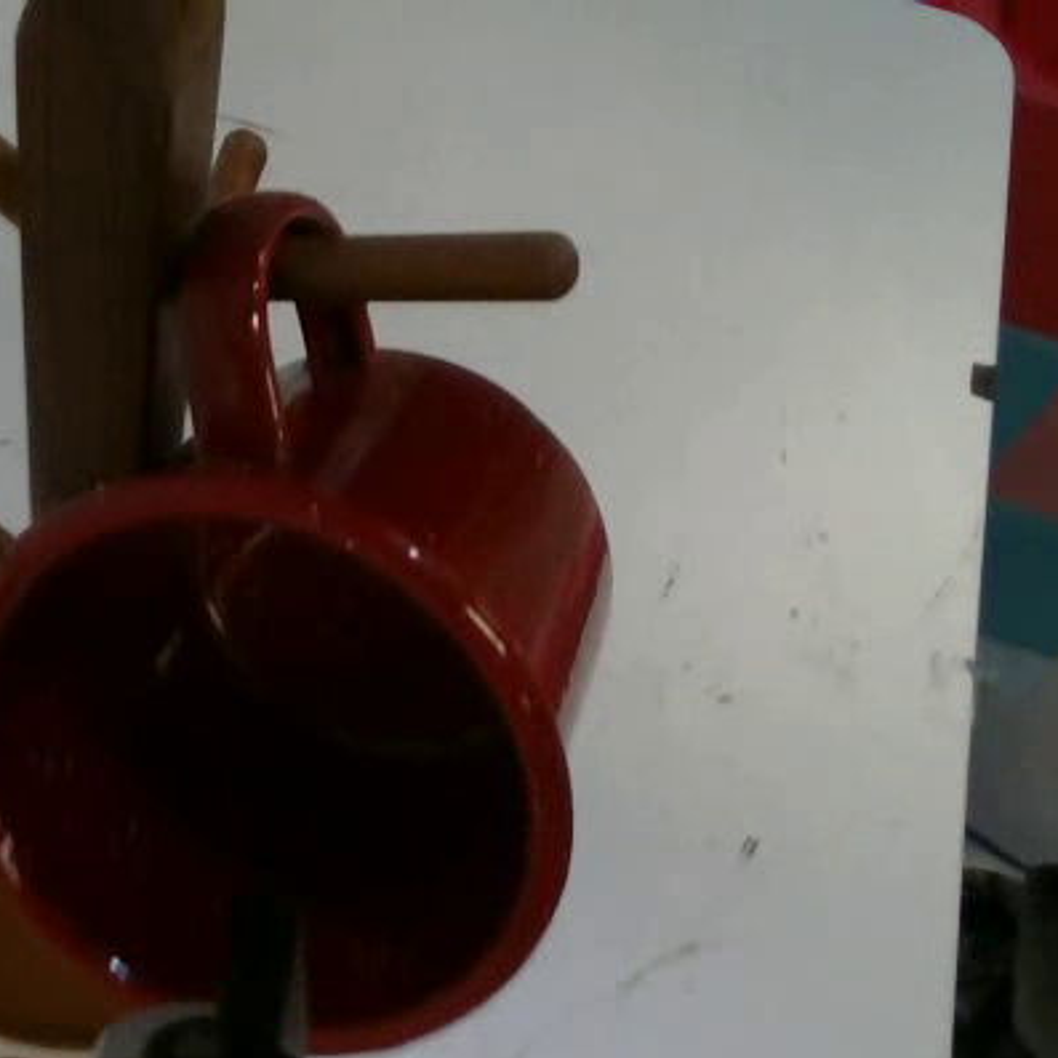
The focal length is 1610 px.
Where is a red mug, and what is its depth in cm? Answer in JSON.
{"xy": [281, 667], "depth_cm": 31.2}
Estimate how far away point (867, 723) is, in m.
0.550
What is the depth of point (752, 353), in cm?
61.5
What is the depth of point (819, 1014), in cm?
50.4
